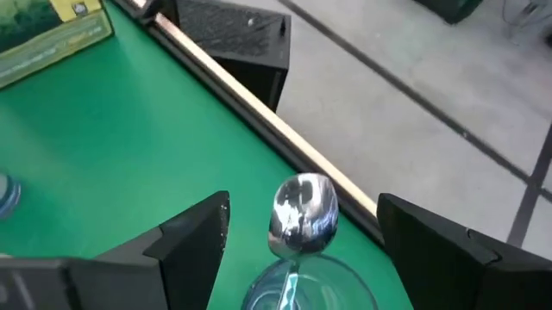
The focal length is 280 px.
**Question:** In the wrist image, what vertical offset does the box at (48, 27) have from the end effector's pointing axis?
**Answer:** 86 mm up

**Question:** Along the gripper's pointing direction, would the box at (48, 27) lie beyond a 100 mm advance?
**Answer:** yes

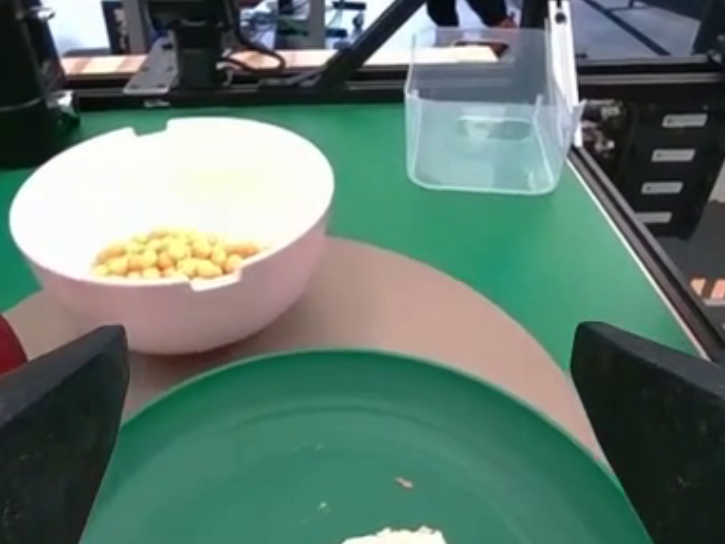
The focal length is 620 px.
**Question:** Along the gripper's pointing direction, would the bowl at (223, 175) lie beyond a 700 mm advance?
**Answer:** no

